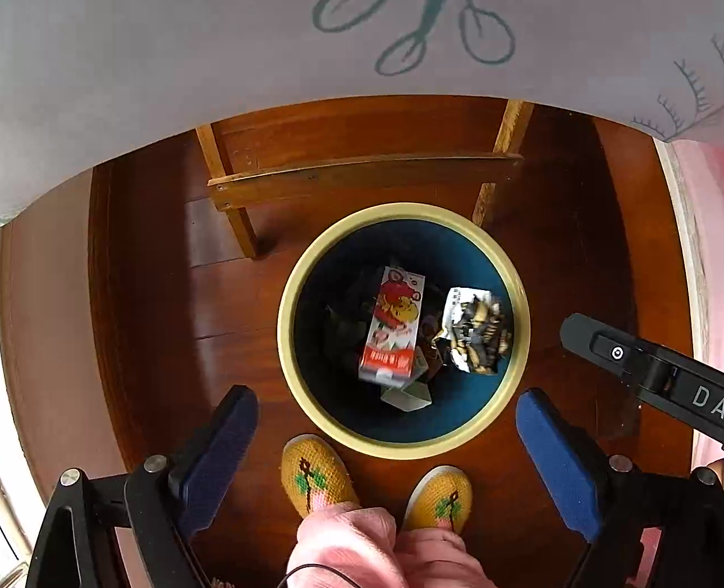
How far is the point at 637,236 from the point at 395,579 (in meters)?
0.585

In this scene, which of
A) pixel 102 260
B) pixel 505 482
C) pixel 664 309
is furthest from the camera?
pixel 505 482

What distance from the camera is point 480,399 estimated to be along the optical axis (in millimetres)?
325

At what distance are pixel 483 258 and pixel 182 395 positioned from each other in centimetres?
50.5

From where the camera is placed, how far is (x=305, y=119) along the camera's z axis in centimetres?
55.9

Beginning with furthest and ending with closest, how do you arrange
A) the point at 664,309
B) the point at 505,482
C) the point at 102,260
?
the point at 505,482 → the point at 102,260 → the point at 664,309

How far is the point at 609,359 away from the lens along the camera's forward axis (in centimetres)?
12.5

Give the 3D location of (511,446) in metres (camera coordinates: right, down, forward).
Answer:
(0.266, 0.277, 0.539)

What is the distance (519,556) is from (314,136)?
936 millimetres

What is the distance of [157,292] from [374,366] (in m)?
0.397

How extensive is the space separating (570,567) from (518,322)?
783 millimetres

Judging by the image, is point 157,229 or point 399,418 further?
point 157,229

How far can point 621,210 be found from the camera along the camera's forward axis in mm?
432

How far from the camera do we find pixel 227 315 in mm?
530

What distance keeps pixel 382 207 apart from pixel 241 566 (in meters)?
0.682

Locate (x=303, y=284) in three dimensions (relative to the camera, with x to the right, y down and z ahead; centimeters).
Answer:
(-5.1, -0.8, 30.3)

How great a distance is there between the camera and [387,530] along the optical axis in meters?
0.391

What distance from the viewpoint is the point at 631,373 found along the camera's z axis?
0.113 m

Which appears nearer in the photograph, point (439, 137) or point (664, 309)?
point (664, 309)

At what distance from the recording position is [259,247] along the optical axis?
542 mm

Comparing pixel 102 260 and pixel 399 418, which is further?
pixel 102 260

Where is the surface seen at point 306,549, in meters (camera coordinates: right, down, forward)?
(-0.078, 0.325, 0.351)

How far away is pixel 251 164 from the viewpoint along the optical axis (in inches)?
21.47
